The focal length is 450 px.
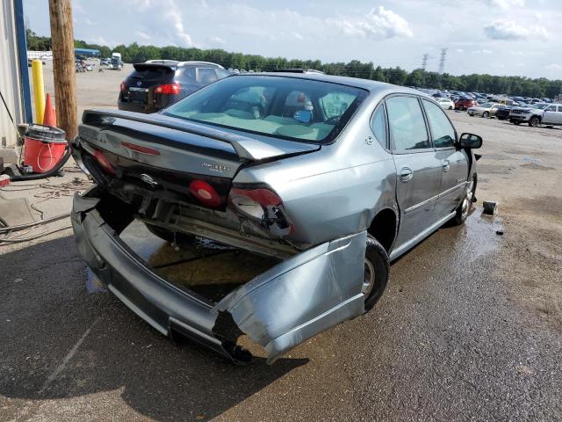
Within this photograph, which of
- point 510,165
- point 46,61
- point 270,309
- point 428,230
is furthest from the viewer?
point 46,61

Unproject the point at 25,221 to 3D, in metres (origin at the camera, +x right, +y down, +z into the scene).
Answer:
(-2.61, 0.11, 4.55)

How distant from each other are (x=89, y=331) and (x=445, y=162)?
3.43 meters

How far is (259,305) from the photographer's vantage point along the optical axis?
84.0 inches

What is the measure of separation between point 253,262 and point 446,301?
5.51 feet

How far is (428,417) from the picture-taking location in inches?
94.0

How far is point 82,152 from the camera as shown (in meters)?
3.10

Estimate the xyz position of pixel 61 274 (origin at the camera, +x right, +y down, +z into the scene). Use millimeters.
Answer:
(-1776, 516, 3607)

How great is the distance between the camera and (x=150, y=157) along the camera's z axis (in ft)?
8.16

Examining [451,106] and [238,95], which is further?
[451,106]

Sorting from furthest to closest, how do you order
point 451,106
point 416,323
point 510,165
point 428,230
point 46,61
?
point 46,61
point 451,106
point 510,165
point 428,230
point 416,323

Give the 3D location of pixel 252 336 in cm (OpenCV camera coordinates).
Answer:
(-14, 59, 212)

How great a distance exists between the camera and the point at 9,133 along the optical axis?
7.62 meters

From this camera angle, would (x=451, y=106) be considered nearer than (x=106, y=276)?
No

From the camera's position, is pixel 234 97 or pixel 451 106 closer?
pixel 234 97

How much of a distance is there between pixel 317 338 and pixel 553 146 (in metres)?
18.1

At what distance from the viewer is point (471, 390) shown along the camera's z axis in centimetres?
262

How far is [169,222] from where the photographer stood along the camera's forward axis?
10.4 feet

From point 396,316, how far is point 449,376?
719 mm

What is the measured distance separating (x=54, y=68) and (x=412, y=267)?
680 cm

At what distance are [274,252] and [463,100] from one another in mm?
44720

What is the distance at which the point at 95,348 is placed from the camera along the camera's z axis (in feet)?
8.91

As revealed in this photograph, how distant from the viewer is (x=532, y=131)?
81.9 ft
